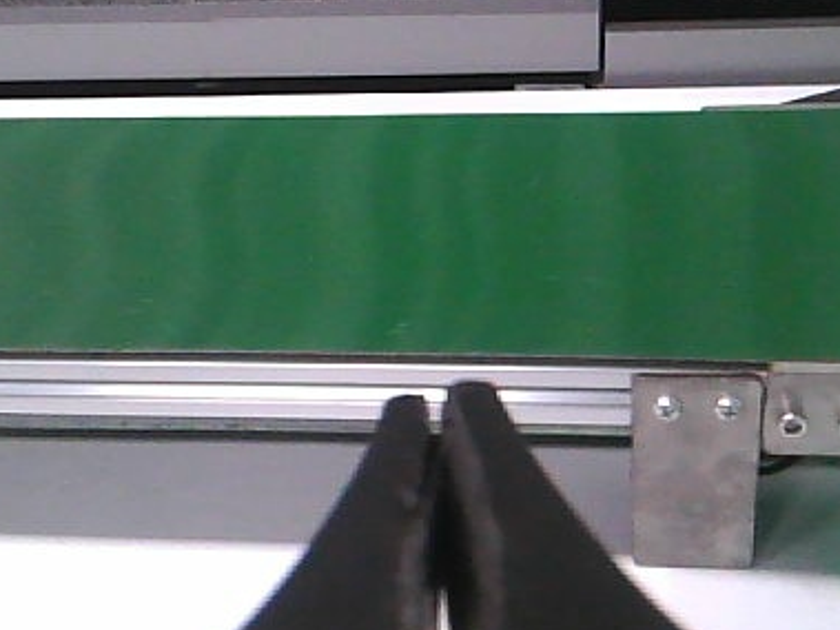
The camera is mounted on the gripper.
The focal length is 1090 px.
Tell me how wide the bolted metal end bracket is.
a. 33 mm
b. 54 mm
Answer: a
